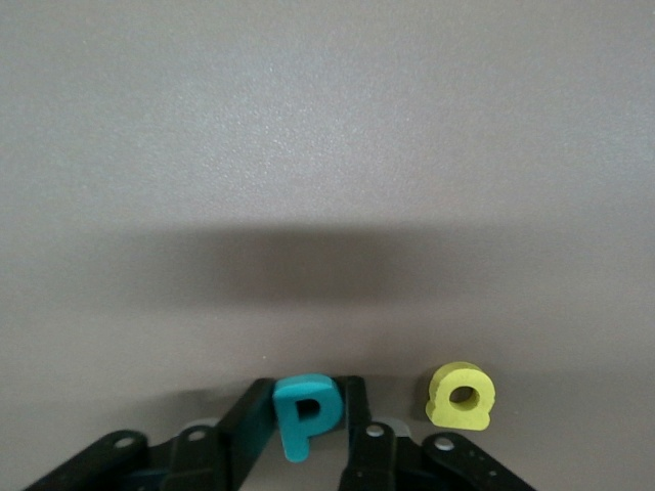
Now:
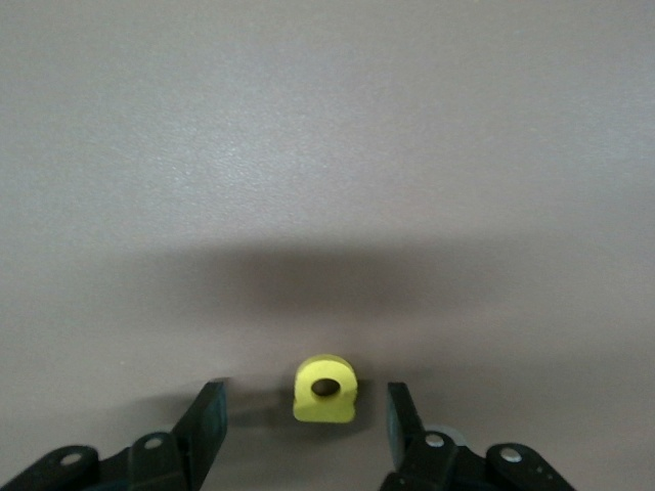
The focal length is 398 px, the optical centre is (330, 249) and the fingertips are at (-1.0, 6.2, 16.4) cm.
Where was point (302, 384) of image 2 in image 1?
[443, 390]
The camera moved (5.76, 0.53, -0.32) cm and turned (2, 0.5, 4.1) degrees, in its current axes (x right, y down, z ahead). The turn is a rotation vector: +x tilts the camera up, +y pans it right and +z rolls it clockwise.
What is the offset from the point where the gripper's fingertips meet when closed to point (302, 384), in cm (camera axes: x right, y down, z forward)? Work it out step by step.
In image 1: (443, 390)
Lens distortion: small
With the camera's turn undone = (443, 390) rotated by (-2, -0.5, -4.1) degrees = (451, 397)
Disparity in x = 451 − 302 = 149 px
Pixels from centre = 451 − 330 = 121 px
Depth = (focal length × move right − pixels from centre × move ahead) ÷ disparity = (398 × 5.76 − 121 × (-0.32)) ÷ 149 = (2292.48 − (-38.72)) ÷ 149 = 2331.2 ÷ 149 = 15.6 cm
Right of the camera = (x − centre x) × depth ÷ focal length = (302 − 330) × 15.6 ÷ 398 = -1.1 cm
Down from the camera = (y − centre y) × depth ÷ focal length = (384 − 249) × 15.6 ÷ 398 = 5.3 cm
Offset = (right, down, depth) − fingertips = (-1.1, 5.3, 15.6) − (-1.0, 6.2, 16.4) = (-0.1, -0.9, -0.8) cm
Is that point where the fingertips would close? maybe
